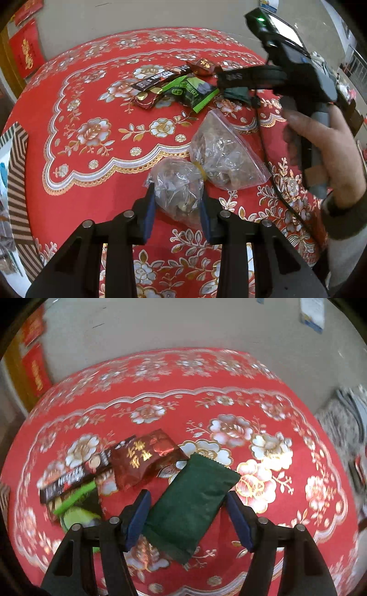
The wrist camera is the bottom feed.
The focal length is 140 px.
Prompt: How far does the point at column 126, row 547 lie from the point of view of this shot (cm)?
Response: about 5.9 cm

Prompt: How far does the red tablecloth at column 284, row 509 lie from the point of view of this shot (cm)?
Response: about 11.2 cm

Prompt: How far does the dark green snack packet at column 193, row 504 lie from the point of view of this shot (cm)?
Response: about 11.0 cm

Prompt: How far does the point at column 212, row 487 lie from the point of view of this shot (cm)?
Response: about 11.8 cm

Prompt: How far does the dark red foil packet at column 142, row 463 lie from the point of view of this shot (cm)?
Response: about 11.5 cm

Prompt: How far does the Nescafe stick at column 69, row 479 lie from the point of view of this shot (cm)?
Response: about 11.0 cm

